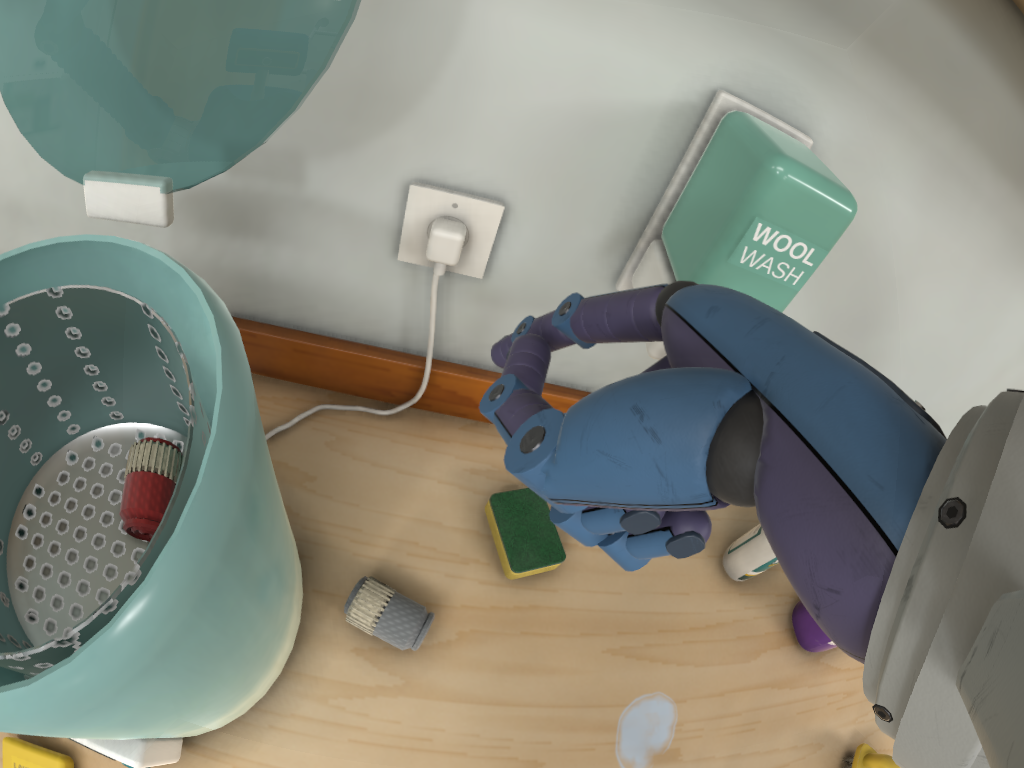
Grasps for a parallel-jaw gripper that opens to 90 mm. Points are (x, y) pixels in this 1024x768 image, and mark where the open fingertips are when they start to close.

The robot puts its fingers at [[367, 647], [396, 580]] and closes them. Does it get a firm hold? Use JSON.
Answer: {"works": true}

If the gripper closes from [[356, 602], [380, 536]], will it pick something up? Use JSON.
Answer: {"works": false, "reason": "finger_hits_object"}

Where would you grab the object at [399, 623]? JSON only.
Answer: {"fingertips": [[370, 647], [404, 589]]}

